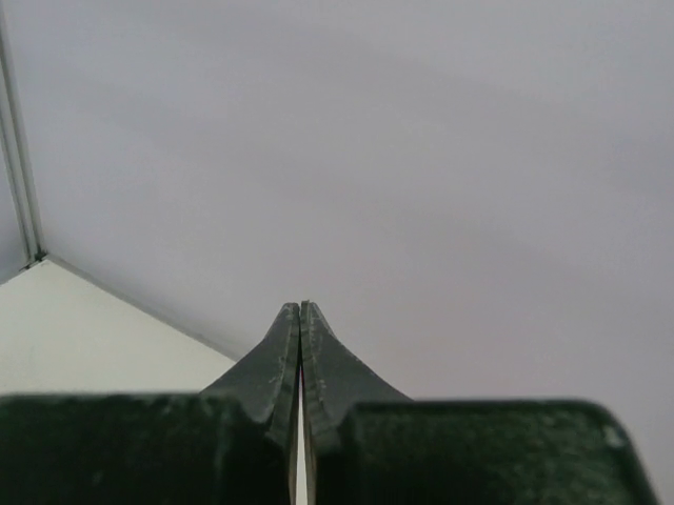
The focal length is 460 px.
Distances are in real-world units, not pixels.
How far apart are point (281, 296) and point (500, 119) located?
1.324 feet

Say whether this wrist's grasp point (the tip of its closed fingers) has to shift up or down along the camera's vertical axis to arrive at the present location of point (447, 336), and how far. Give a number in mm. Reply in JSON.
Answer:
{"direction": "down", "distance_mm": 97}

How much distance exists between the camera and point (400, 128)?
52.4 cm

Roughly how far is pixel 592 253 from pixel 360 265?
274mm

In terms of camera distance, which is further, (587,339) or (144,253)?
(144,253)

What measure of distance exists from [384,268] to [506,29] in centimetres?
30.9

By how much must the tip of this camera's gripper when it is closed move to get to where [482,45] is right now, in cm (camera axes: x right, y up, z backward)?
(15.5, 22.3, -31.0)

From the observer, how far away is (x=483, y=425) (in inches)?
1.28

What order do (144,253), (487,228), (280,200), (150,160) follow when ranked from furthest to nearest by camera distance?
(144,253) > (150,160) > (280,200) > (487,228)

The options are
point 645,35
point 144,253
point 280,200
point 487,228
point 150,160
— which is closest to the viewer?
point 645,35

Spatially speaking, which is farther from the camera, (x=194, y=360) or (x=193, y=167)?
(x=194, y=360)

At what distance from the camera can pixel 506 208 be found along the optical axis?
527 mm

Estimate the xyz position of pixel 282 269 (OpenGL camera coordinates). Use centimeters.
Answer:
(-8.4, -2.6, -69.0)

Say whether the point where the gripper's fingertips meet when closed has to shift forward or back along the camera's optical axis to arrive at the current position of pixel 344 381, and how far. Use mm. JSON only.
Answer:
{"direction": "back", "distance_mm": 66}

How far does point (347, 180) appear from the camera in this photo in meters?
0.578

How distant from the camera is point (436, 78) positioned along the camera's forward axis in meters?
0.486

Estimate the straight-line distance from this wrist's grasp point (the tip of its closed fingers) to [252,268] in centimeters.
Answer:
57.7

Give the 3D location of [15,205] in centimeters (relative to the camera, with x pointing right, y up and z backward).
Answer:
(-62.3, 9.1, -83.2)

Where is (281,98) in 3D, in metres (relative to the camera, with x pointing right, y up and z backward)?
(-0.069, 0.189, -0.556)

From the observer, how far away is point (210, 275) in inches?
29.71

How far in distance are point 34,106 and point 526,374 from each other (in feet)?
2.821

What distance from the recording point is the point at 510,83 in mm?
466

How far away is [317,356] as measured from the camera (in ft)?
0.320

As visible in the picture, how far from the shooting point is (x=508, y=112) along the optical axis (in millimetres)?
479

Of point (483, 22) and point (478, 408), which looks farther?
point (483, 22)

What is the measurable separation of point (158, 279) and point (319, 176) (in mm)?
404

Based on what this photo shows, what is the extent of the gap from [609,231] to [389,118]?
265 millimetres
